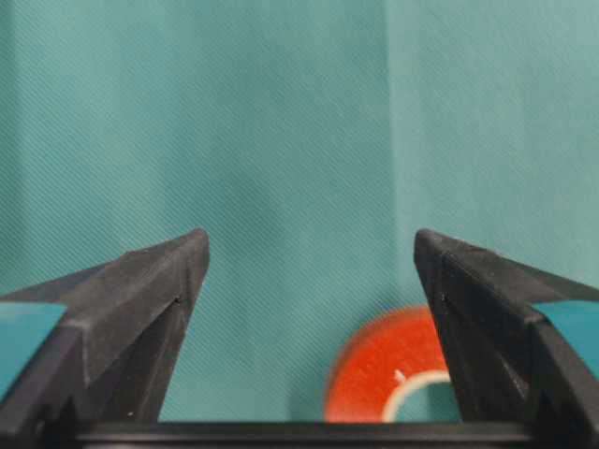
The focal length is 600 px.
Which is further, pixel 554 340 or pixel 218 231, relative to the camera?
pixel 218 231

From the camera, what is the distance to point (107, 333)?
0.101 meters

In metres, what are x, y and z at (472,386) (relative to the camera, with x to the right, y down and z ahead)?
(0.039, 0.035, 0.127)

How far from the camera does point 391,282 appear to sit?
21.4cm

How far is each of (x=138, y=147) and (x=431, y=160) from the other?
10.4cm

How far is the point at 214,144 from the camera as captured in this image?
0.210 meters

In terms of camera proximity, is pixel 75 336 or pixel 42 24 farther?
pixel 42 24

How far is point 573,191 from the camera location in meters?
0.215

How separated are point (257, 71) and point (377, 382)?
11.4 centimetres

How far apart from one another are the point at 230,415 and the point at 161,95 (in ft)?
0.383

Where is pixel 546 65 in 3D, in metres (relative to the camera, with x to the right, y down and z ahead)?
(0.092, -0.056, 0.213)

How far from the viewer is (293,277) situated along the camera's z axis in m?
0.213

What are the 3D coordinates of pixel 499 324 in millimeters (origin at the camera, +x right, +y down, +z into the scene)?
(38, 19, 108)

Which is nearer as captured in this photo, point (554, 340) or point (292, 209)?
point (554, 340)

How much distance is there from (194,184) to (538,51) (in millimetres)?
132

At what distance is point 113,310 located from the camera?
0.104 m

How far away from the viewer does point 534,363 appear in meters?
0.095

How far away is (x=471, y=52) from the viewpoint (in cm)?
21.2

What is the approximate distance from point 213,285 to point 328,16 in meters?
0.104

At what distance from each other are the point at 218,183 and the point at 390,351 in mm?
83

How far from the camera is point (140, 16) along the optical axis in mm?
208
